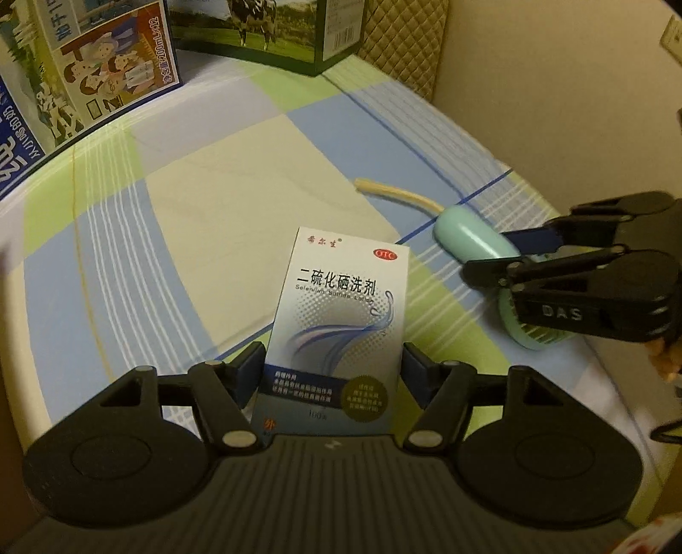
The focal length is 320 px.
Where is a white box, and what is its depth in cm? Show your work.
Location: (332, 358)
Opposite edges: (271, 332), (400, 357)
Size in pixels = √((400 − 271)² + (357 − 332)²) = 131 px
Real size ≈ 5.6 cm
Distance = focal length × real size / size in pixels = 320 × 5.6 / 131 = 13.7 cm
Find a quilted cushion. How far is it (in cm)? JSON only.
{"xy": [403, 31], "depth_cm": 51.9}
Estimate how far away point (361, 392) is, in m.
0.124
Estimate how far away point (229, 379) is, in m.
0.101
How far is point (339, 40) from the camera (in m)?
0.306
